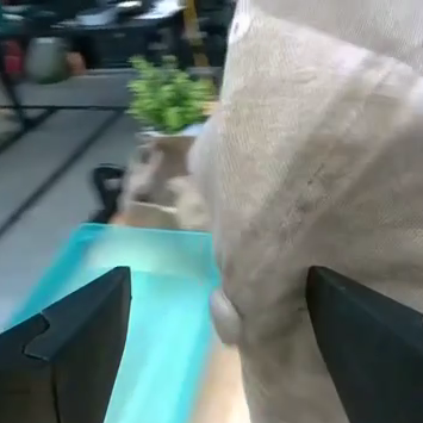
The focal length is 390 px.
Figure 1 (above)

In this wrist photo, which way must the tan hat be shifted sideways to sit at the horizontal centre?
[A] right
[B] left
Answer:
B
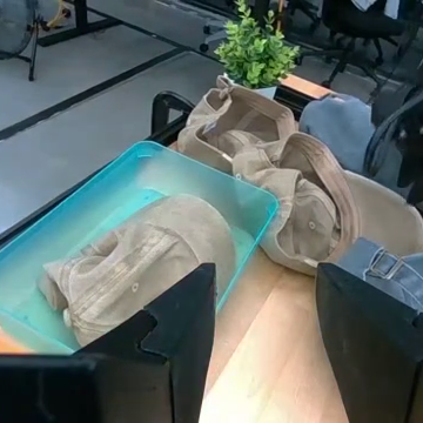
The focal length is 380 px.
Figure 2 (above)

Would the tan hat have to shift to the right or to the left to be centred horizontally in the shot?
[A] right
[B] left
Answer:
A
